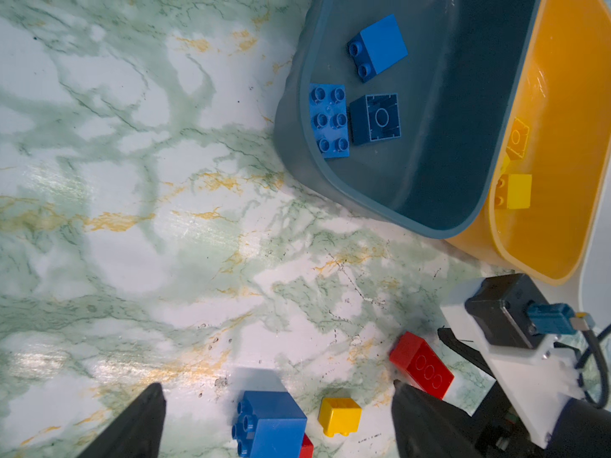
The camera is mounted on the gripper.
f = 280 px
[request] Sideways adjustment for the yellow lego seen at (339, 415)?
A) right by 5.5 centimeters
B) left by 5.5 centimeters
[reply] A
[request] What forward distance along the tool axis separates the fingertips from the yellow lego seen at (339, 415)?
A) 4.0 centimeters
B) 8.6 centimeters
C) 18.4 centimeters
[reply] B
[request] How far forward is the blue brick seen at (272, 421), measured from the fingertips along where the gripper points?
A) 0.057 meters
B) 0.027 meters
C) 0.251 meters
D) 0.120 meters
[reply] A
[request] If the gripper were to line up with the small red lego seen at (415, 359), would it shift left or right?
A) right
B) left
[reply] A
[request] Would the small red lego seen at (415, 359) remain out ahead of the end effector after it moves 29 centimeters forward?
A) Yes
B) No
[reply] B
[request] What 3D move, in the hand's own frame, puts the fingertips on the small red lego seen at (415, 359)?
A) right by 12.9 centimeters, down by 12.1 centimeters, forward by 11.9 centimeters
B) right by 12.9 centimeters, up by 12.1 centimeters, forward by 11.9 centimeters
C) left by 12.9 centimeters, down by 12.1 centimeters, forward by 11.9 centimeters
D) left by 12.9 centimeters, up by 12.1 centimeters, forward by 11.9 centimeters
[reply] A
